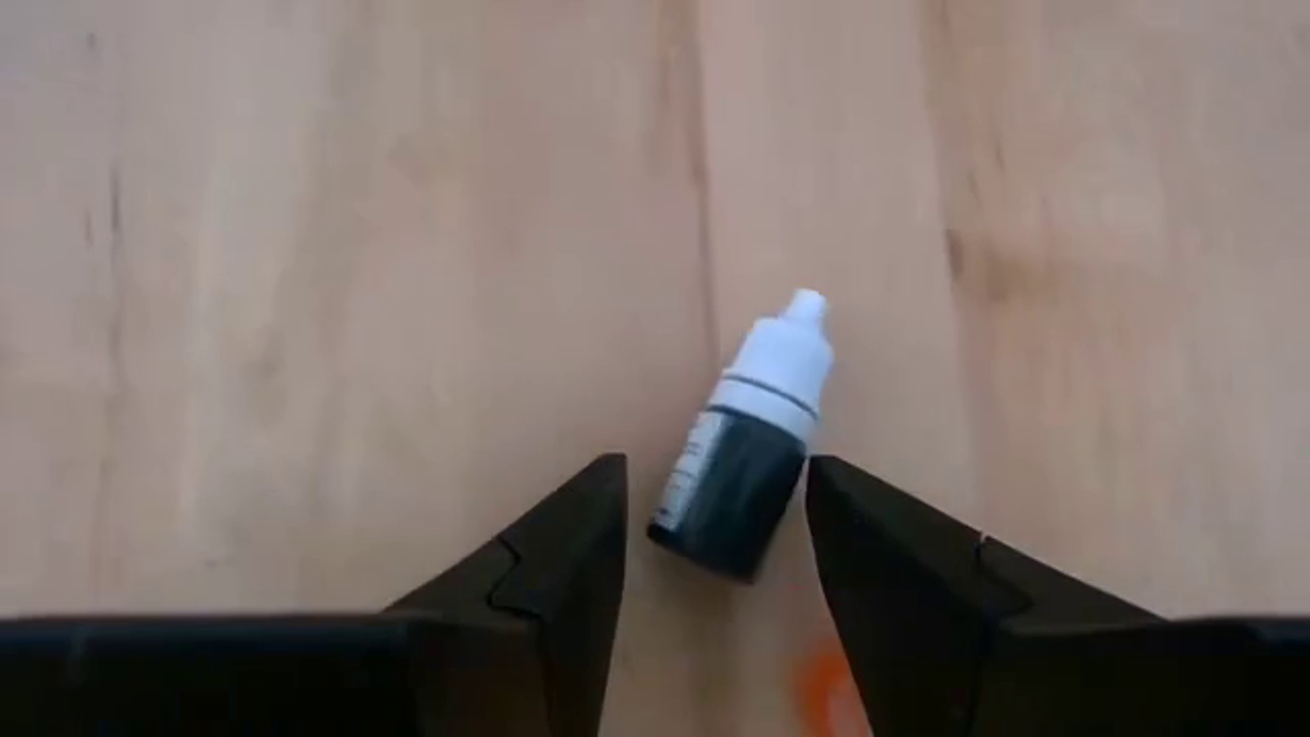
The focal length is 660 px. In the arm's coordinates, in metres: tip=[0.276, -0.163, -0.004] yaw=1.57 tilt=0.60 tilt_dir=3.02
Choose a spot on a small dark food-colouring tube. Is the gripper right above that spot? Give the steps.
Small dark food-colouring tube: at (741, 461)
Going straight down, the gripper lands at: (721, 489)
Offset right in the picture ≈ 0.001 m
Offset up in the picture ≈ 0.003 m
Picture right, in the arm's axes = (cos(yaw), sin(yaw)) = (cos(1.57), sin(1.57)) = (0.001, 1.000)
Picture up, in the arm's axes = (-sin(yaw), cos(yaw)) = (-1.000, 0.001)
Move = offset right * picture right + offset up * picture up = 0.001 * (0.001, 1.000) + 0.003 * (-1.000, 0.001) = (-0.003, 0.001) m
Goal = tip + move = (0.276, -0.163) + (-0.003, 0.001) = (0.273, -0.162) m
Length of the move = sqrt((-0.003)^2 + 0.001^2) = 0.003 m
Lined up (within 0.02 m)? 0.003 < 0.02, so yes
